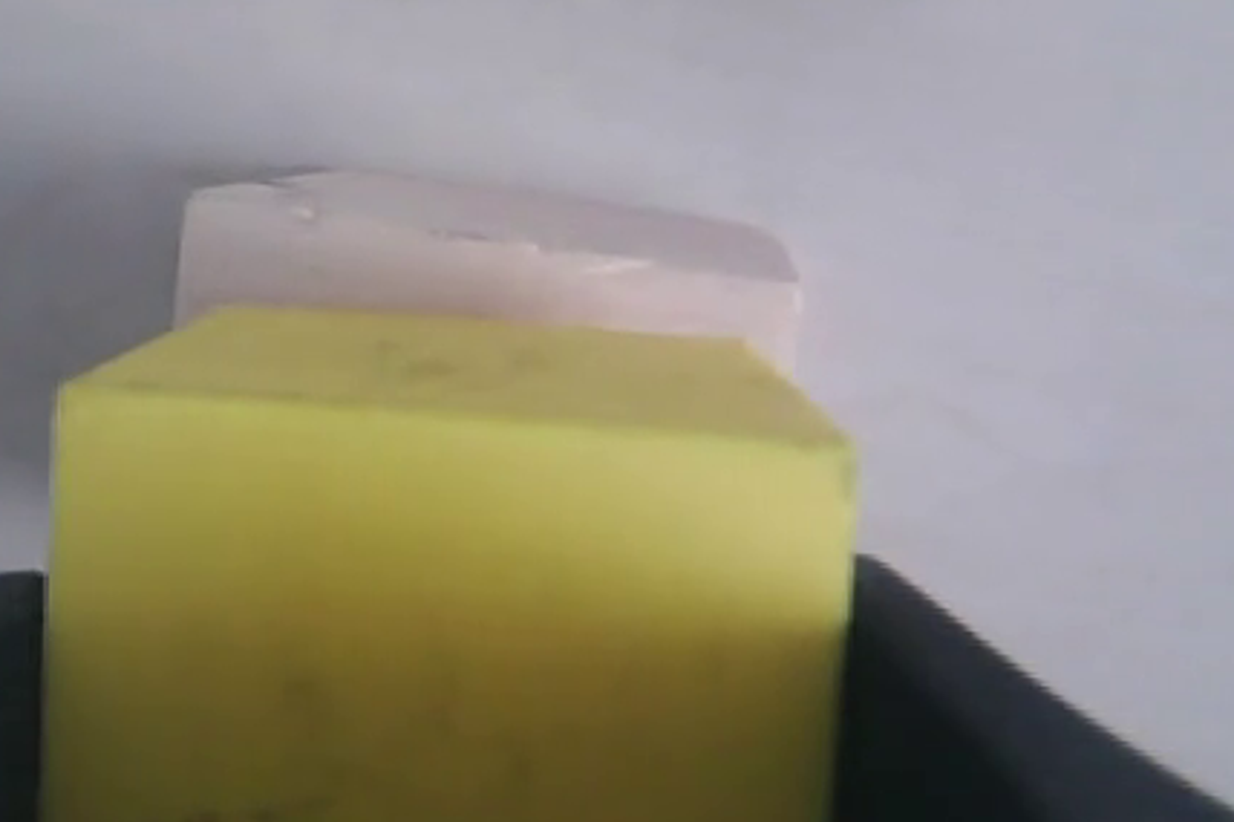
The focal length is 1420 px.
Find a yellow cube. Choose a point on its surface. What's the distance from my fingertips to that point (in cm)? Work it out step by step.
Where the fingertips would meet: at (432, 676), depth ≈ 12.0 cm
Yellow cube: at (448, 627), depth ≈ 9.9 cm
Ahead = object depth - fingertip depth = 9.9 - 12.0 = -2.1 cm
Right of the fingertips ≈ 0.1 cm
Down from the fingertips ≈ -0.9 cm
Straight-line distance = sqrt(ahead^2 + right^2 + down^2) = sqrt((-2.1)^2 + 0.1^2 + (-0.9)^2) = 2.3 cm
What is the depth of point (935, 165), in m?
0.244
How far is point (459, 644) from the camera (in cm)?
9.8
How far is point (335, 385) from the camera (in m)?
0.105
